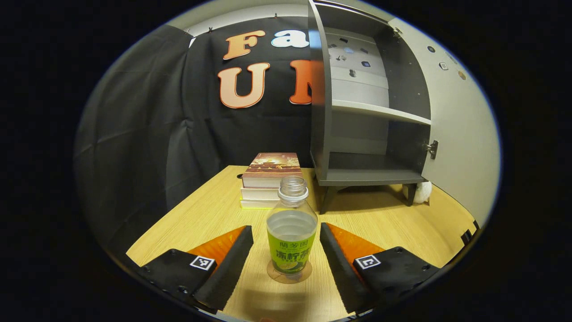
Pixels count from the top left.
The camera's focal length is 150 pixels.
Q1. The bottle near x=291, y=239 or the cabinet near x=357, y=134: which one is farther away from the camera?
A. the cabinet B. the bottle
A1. A

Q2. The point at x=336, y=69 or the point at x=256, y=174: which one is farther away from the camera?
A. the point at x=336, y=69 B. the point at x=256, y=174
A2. A

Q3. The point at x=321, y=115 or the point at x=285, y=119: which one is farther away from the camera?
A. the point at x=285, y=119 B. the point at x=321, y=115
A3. A

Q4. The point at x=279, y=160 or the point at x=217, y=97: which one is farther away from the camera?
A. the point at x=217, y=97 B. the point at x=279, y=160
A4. A

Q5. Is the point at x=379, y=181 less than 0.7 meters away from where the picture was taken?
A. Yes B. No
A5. A

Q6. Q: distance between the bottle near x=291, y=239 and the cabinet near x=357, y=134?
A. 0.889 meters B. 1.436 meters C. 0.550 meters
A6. C

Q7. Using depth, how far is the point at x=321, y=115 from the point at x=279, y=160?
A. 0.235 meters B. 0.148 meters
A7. A

